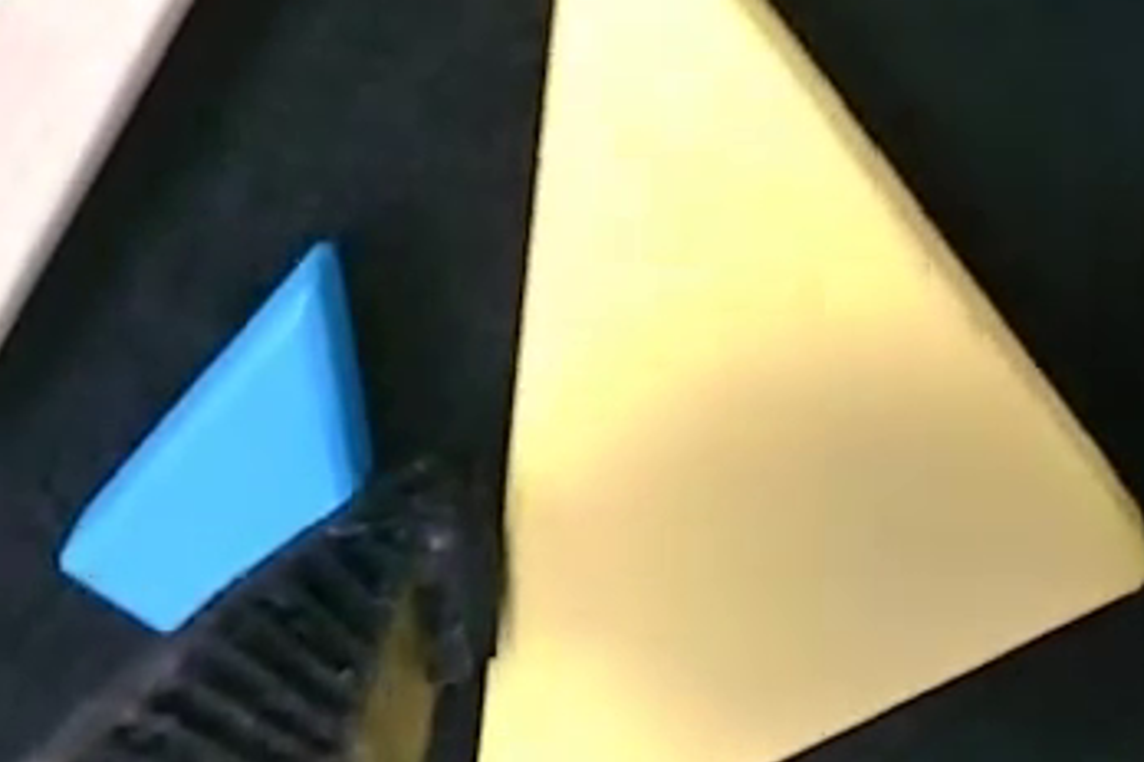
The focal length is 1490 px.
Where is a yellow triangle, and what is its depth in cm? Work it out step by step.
Position in the image: (747, 481)
Edge pixels: (520, 344), (1060, 398)
Size in the image = sqrt((1060 - 520)**2 + (398 - 344)**2) = 543 px
Real size ~ 4.0 cm
Depth = focal length * real size / size in the image = 1490 * 4.0 / 543 = 11.0 cm
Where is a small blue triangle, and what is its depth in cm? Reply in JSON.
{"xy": [235, 448], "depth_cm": 12.0}
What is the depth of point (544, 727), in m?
0.129
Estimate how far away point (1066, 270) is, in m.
0.111
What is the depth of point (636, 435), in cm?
11.4
